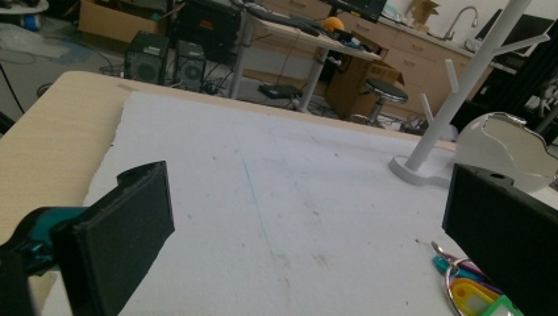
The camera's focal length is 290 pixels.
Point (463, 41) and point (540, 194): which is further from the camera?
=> Point (463, 41).
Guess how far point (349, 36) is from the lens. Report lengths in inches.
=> 66.6 inches.
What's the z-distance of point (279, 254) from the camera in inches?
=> 9.0 inches.
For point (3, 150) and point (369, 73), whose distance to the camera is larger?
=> Point (369, 73).
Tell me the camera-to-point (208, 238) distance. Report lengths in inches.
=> 8.7 inches.
